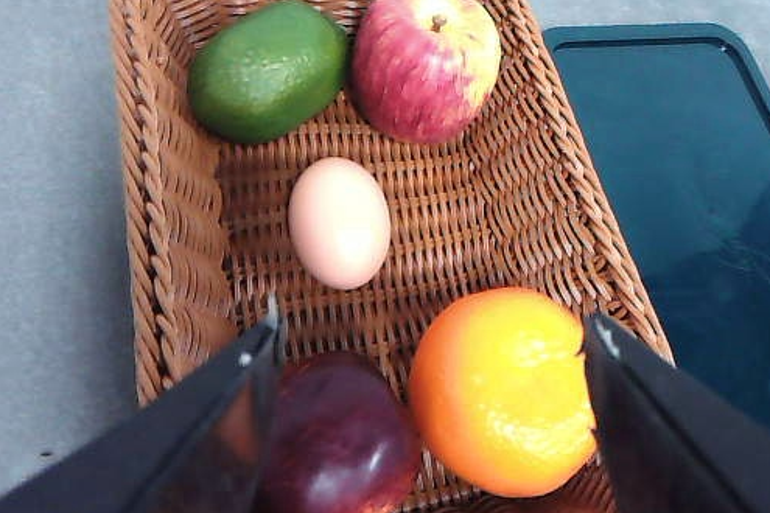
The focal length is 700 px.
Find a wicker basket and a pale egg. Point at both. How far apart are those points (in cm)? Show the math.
Wicker basket: at (171, 261), depth ≈ 25.4 cm
Pale egg: at (339, 223), depth ≈ 29.6 cm
Gap in the image plane ≈ 5.5 cm
Depth gap = 29.6 - 25.4 = 4.2 cm
Total distance = √(gap in the image plane² + depth gap²) = √(5.5² + 4.2²) = 6.9 cm
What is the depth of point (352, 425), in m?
0.235
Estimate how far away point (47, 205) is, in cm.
31.6
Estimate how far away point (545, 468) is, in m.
0.256
